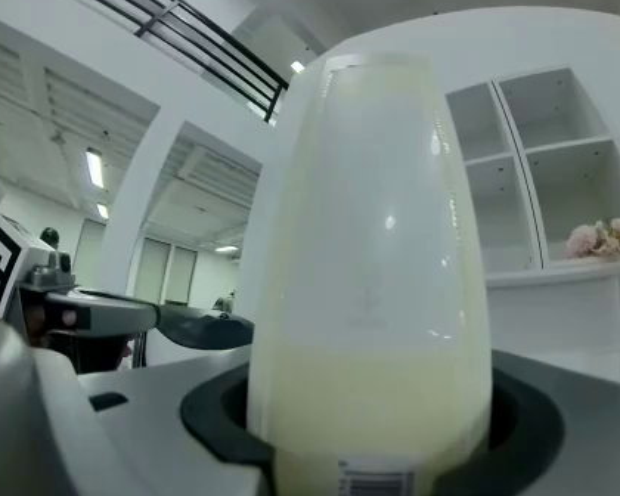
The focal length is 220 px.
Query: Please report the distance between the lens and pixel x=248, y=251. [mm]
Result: 1666 millimeters
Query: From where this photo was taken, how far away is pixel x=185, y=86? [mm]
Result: 1524 millimeters
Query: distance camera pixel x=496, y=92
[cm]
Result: 41.7 centimeters
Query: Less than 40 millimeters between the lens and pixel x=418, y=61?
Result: No
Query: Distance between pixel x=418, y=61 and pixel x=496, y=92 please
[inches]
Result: 26.9 inches
